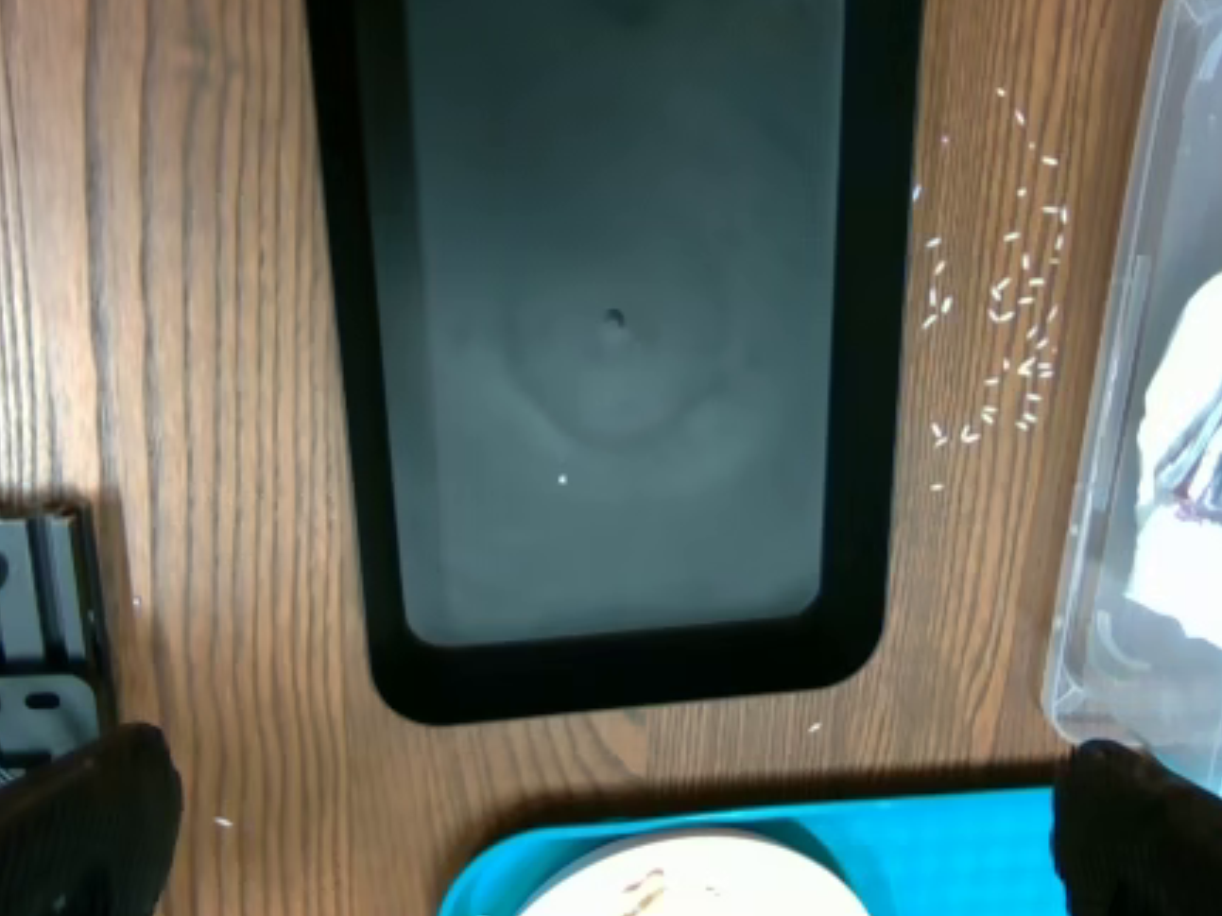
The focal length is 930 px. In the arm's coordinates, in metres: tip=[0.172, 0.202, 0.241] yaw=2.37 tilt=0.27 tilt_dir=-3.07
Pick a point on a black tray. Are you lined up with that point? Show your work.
Black tray: at (613, 112)
Where the gripper would land: (496, 371)
Error right in the image ≈ 0.043 m
Error up in the image ≈ 0.089 m
Image right, in the arm's axes = (cos(yaw), sin(yaw)) = (cos(2.37), sin(2.37)) = (-0.717, 0.697)
Image up, in the arm's axes = (-sin(yaw), cos(yaw)) = (-0.697, -0.717)
Move = error right × image right + error up × image up = 0.043 × (-0.717, 0.697) + 0.089 × (-0.697, -0.717) = (-0.093, -0.034) m
Goal = tip + move = (0.172, 0.202) + (-0.093, -0.034) = (0.079, 0.168) m
Length of the move = √((-0.093)² + (-0.034)²) = 0.099 m
Lined up (within 0.02 m)? 0.099 ≥ 0.02, so no
